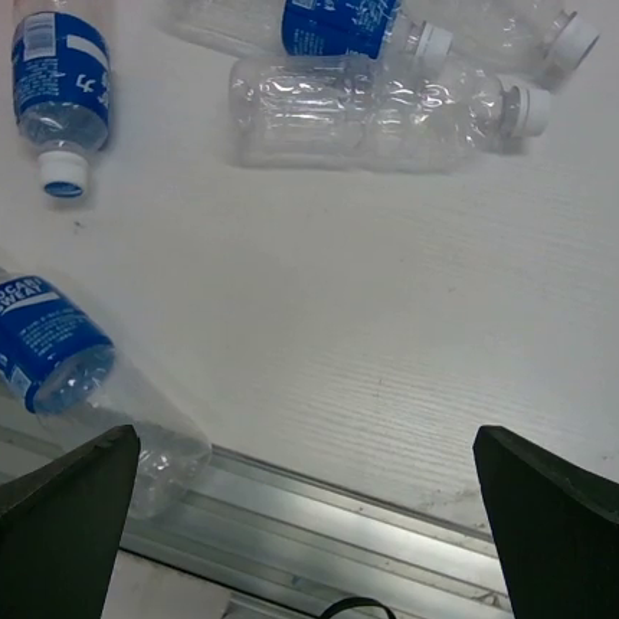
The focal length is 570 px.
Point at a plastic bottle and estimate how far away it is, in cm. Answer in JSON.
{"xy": [353, 111], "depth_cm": 41.3}
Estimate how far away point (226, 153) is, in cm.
41.3
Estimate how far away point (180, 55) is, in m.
0.43
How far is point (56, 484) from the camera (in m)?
0.10
